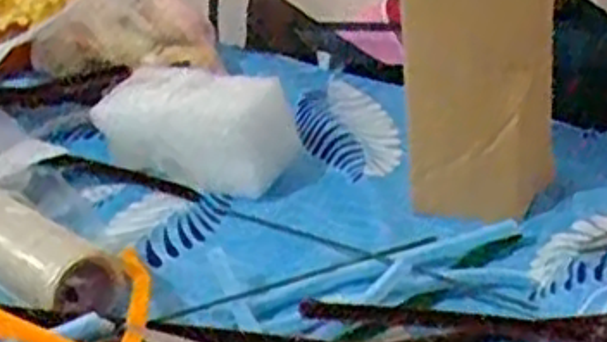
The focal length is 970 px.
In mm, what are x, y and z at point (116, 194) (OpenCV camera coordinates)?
(-101, 13, 534)

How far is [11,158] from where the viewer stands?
1.825ft

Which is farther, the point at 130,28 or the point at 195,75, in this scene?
the point at 130,28

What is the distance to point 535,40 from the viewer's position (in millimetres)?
435

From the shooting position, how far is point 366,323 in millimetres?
371

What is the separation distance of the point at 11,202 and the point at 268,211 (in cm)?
12.0

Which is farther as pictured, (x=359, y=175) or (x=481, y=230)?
(x=359, y=175)

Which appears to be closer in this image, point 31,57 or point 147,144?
point 147,144

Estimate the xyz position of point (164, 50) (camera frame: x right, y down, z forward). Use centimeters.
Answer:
(-9.0, -7.8, 63.5)

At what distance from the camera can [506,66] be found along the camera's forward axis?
432mm

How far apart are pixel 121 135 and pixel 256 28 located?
19.5cm

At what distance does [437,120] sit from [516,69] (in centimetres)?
4.3

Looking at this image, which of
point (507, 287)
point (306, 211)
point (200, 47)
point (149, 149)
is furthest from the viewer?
point (200, 47)

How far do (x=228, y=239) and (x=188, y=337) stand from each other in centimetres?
10.5

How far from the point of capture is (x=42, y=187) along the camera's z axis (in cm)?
53.7

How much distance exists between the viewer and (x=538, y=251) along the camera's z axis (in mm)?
424

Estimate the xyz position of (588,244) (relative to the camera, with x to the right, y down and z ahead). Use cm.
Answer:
(12.5, 3.2, 41.7)

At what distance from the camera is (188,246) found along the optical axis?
0.472 meters

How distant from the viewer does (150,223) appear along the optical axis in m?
0.496

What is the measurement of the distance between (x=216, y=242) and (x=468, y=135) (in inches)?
5.15

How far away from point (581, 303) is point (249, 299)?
13.7cm

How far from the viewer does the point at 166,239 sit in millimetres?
481

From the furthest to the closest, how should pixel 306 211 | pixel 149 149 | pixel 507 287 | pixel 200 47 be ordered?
pixel 200 47 → pixel 149 149 → pixel 306 211 → pixel 507 287
